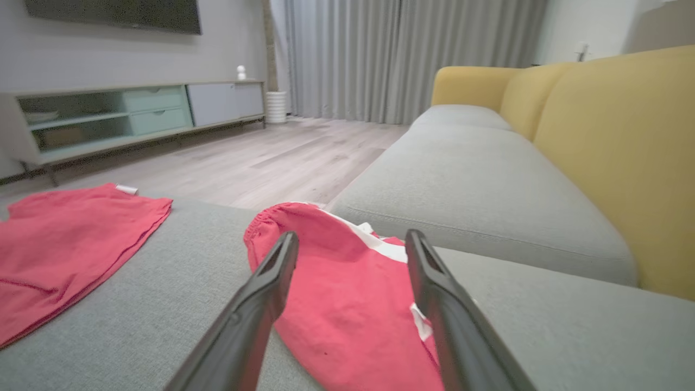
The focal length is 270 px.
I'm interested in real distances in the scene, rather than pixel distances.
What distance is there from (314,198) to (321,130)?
5.981ft

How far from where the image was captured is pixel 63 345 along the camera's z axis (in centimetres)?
19.4

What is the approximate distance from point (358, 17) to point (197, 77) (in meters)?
1.954

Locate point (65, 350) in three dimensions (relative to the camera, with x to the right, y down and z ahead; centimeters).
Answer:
(-21.4, 10.1, 19.0)

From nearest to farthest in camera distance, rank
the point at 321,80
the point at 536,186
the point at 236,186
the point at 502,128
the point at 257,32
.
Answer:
the point at 536,186, the point at 502,128, the point at 236,186, the point at 257,32, the point at 321,80

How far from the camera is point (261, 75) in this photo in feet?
10.303

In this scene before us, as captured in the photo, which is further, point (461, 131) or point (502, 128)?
point (502, 128)

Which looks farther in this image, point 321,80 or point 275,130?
point 321,80

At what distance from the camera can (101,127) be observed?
1.756m

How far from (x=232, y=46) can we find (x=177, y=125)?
1266 millimetres

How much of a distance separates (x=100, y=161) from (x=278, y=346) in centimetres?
240.3

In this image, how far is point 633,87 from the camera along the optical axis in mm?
569

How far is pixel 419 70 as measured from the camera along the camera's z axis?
309.4 centimetres

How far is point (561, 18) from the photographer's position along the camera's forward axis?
203.5 cm

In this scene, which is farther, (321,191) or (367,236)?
(321,191)

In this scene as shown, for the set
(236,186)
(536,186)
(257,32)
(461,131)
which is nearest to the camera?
(536,186)

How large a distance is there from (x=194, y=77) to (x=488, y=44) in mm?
2947

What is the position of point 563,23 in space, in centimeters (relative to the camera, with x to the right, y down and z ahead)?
(165.6, -149.6, 196.4)

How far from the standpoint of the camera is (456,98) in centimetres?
235.0

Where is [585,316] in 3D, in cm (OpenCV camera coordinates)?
(22.2, 9.3, 24.3)

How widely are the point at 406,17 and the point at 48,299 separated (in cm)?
366.2

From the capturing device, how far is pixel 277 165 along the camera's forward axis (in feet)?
5.951

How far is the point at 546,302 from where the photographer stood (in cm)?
25.8
